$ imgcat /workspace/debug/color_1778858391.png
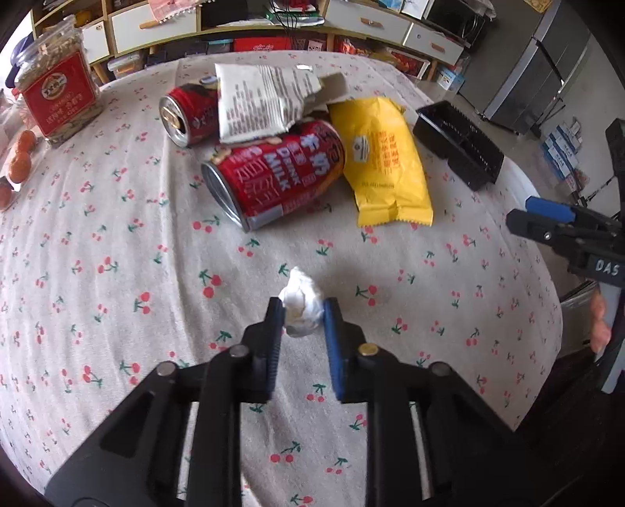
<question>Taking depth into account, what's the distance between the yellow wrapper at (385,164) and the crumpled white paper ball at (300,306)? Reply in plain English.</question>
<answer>distance from the yellow wrapper at (385,164) to the crumpled white paper ball at (300,306) is roughly 12.4 centimeters</answer>
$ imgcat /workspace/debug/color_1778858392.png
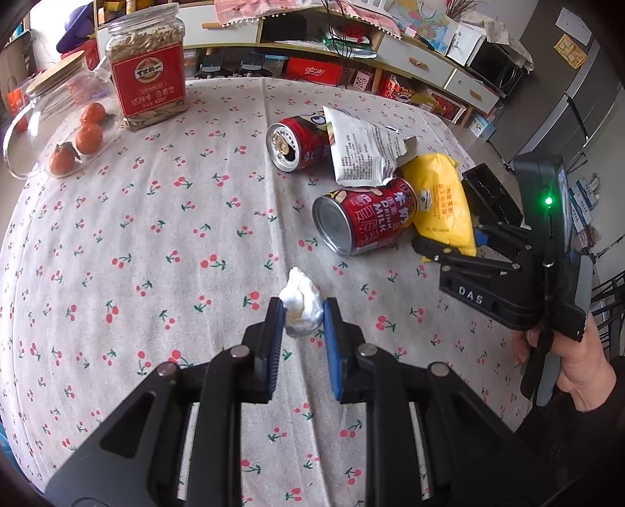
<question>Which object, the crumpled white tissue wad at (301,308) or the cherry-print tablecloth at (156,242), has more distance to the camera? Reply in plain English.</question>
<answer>When the crumpled white tissue wad at (301,308) and the cherry-print tablecloth at (156,242) are compared by camera distance, the farther is the cherry-print tablecloth.</answer>
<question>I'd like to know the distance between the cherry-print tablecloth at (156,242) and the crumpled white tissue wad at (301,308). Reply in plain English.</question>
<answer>The distance from the cherry-print tablecloth at (156,242) to the crumpled white tissue wad at (301,308) is 12.9 centimeters.</answer>
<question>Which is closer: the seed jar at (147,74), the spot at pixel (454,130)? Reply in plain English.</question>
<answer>Looking at the seed jar at (147,74) and the spot at pixel (454,130), what sits nearer the lens is the seed jar at (147,74).</answer>
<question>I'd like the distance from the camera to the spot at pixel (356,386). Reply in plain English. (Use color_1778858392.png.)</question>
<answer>The photo places the spot at pixel (356,386) at a depth of 6.4 centimeters.</answer>
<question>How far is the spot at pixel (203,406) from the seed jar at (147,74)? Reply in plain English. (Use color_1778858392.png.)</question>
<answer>The distance separating the spot at pixel (203,406) and the seed jar at (147,74) is roughly 29.4 centimeters.</answer>
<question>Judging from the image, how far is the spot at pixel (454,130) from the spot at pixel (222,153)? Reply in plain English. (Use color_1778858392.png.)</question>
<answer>A straight line from the spot at pixel (454,130) to the spot at pixel (222,153) would be 156.2 centimeters long.</answer>
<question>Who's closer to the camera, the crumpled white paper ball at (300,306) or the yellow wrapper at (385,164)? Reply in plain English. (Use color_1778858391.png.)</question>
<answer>When the crumpled white paper ball at (300,306) and the yellow wrapper at (385,164) are compared by distance to the camera, the closer is the crumpled white paper ball.</answer>
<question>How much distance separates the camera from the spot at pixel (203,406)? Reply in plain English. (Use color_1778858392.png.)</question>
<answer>The depth of the spot at pixel (203,406) is 4.8 centimeters.</answer>
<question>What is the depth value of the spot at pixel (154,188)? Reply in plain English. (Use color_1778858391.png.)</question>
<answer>Along the camera's viewing axis, the spot at pixel (154,188) is 15.0 centimeters out.</answer>
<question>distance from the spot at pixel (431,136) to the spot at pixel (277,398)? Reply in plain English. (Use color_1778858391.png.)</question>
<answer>Between the spot at pixel (431,136) and the spot at pixel (277,398), the distance is 27.3 centimeters.</answer>
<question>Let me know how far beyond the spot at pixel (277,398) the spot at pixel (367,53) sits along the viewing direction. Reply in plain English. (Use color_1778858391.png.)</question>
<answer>Along the depth axis, the spot at pixel (367,53) lies beyond the spot at pixel (277,398) by 76.4 centimeters.</answer>
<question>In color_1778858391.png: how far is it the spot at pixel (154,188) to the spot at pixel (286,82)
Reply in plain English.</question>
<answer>Taking depth into account, the spot at pixel (154,188) and the spot at pixel (286,82) are 12.2 centimeters apart.</answer>
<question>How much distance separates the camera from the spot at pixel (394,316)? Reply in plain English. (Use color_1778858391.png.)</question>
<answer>The scene depth at the spot at pixel (394,316) is 14.5 centimeters.</answer>
